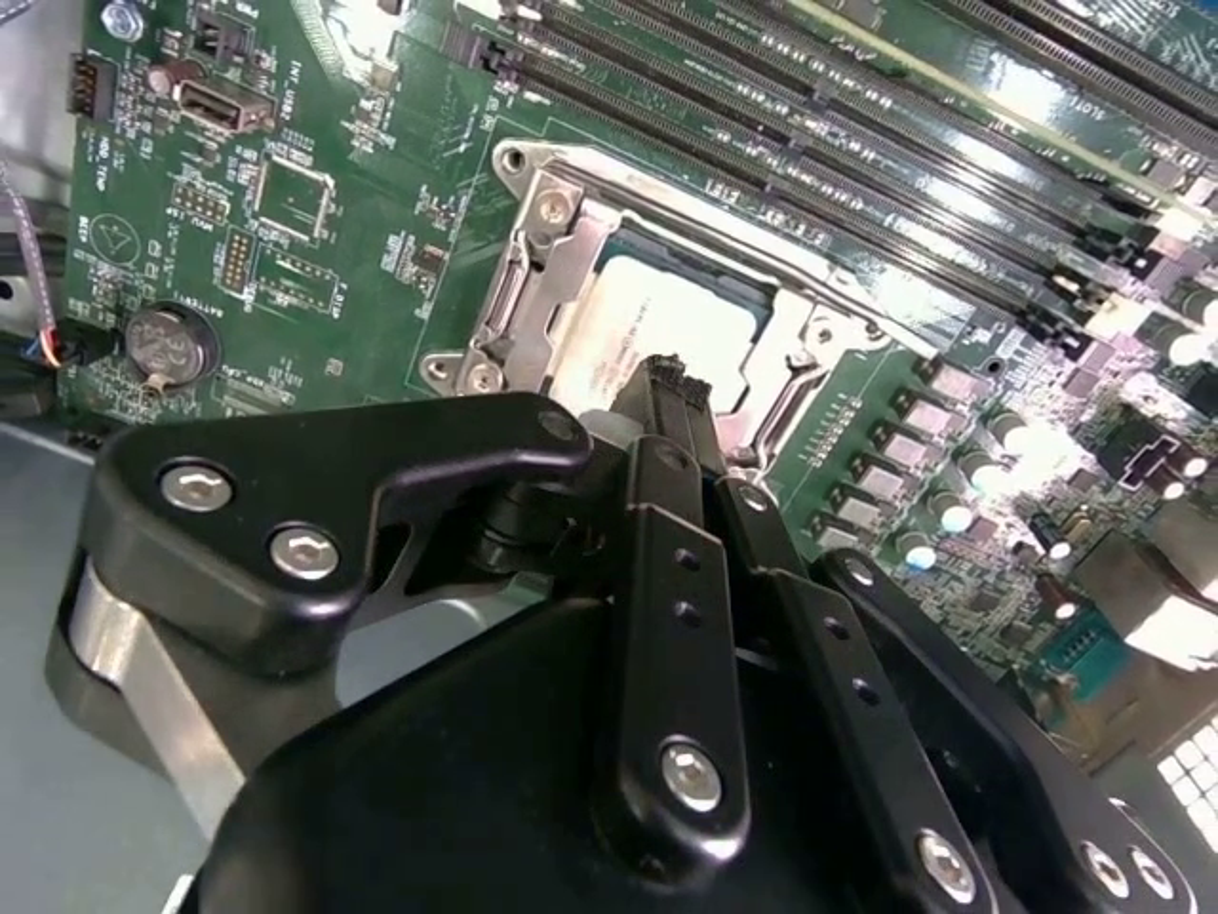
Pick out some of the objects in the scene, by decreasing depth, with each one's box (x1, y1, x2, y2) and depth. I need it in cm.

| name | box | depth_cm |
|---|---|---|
| green computer motherboard | [61, 0, 1218, 676] | 17.7 |
| black memory slot | [531, 4, 1056, 288] | 16.2 |
| black memory slot | [501, 51, 1026, 318] | 15.7 |
| black memory slot | [615, 0, 1106, 227] | 15.4 |
| black memory slot | [598, 0, 1085, 246] | 15.2 |
| black memory slot | [933, 0, 1218, 158] | 14.7 |
| black memory slot | [990, 0, 1218, 128] | 14.6 |

